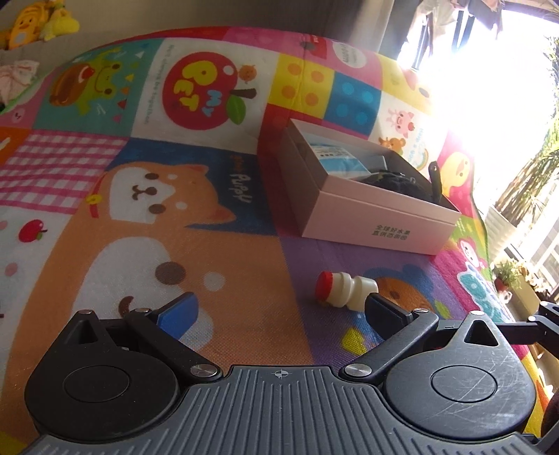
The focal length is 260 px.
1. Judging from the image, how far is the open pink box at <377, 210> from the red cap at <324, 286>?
10.7 cm
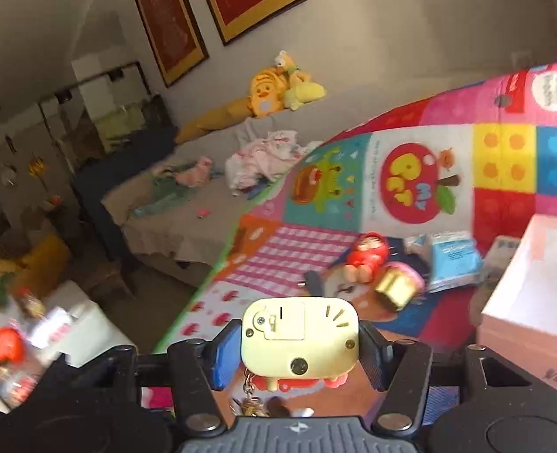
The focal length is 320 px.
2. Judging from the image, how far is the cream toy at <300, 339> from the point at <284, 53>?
166.7 cm
